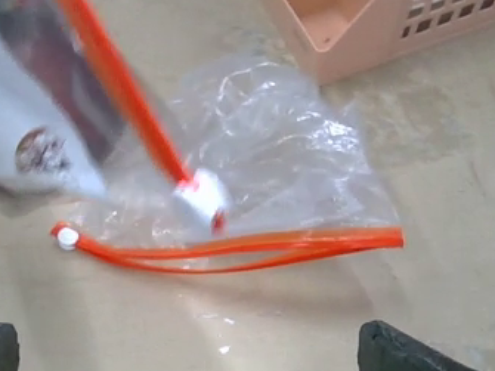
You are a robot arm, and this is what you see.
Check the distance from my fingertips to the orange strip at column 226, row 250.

259 mm, roughly.

